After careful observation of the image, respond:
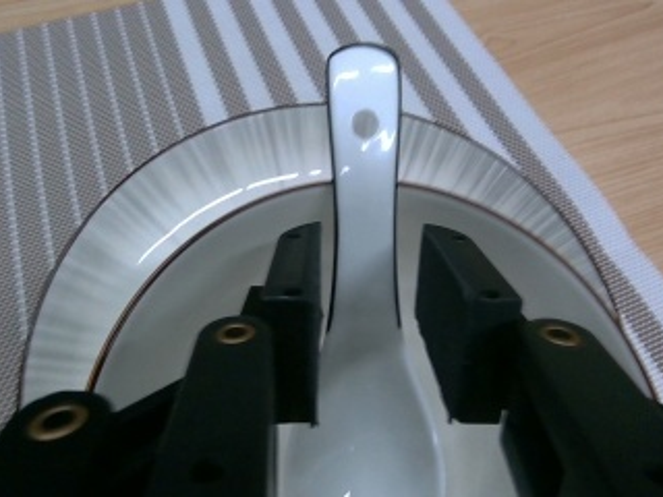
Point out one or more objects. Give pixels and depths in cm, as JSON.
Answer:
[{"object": "glossy white ceramic spoon", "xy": [365, 239], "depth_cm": 9.3}]

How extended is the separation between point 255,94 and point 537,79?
0.143 meters

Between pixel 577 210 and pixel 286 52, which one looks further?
pixel 286 52

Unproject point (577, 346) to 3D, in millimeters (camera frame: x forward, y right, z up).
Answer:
(68, 37, -15)

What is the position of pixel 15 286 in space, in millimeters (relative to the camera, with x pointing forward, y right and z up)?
(174, -123, -15)

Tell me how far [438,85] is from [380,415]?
17.2 cm

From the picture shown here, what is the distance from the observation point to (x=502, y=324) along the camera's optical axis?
0.240 ft

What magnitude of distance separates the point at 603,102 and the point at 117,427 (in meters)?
0.250

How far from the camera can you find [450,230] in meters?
0.095

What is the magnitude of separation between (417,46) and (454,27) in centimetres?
2.6

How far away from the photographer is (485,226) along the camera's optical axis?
93mm

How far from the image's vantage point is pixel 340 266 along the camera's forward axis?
0.307 feet

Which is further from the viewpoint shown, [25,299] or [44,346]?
[25,299]

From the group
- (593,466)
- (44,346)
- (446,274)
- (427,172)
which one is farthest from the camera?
(427,172)

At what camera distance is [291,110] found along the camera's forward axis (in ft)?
0.563

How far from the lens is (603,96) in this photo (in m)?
0.224

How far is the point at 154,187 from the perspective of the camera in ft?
0.534

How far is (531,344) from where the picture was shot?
6.8cm
